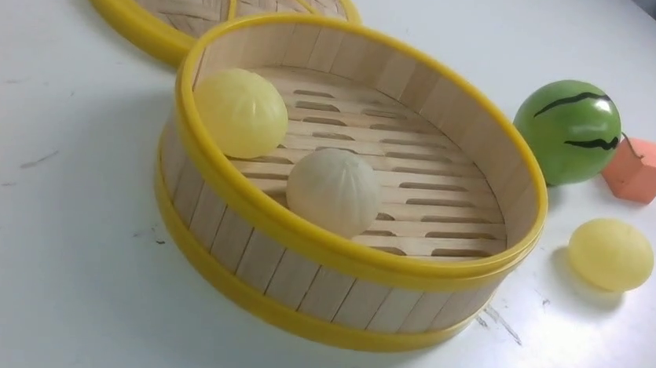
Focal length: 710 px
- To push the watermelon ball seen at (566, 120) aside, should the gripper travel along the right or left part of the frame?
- right
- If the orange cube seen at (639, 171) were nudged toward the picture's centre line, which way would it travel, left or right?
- left
